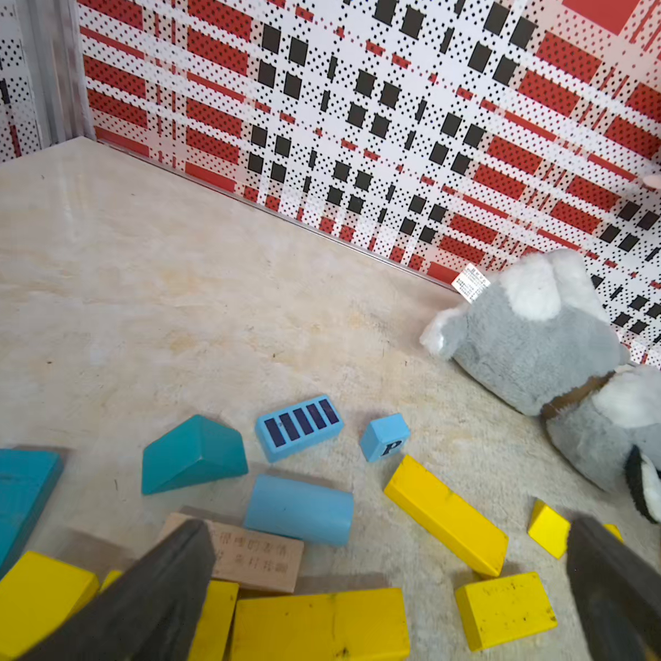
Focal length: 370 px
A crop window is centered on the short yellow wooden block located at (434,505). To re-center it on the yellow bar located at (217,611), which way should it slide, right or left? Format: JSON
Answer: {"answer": "left"}
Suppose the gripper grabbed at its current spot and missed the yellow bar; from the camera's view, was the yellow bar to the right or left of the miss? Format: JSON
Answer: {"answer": "left"}
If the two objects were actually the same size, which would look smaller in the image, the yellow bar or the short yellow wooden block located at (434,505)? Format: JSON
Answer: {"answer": "the short yellow wooden block"}
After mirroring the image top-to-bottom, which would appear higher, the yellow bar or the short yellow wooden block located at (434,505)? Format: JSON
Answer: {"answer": "the yellow bar"}
